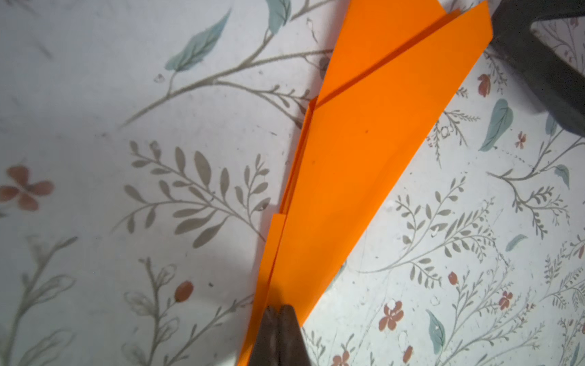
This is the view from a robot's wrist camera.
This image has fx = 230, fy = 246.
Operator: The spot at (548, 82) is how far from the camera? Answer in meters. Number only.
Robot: 0.118
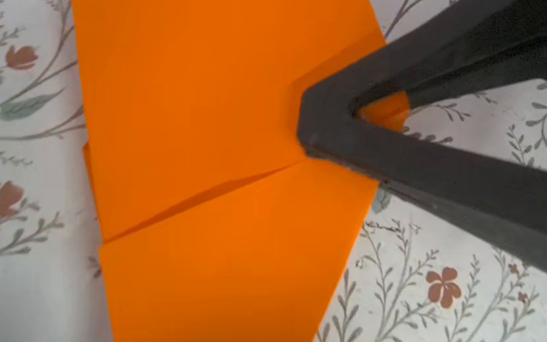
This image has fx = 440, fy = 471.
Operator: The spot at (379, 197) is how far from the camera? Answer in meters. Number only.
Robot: 0.176
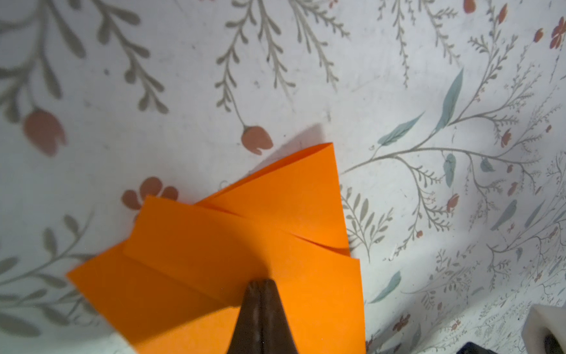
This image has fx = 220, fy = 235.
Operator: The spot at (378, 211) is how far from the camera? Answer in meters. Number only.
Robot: 0.120
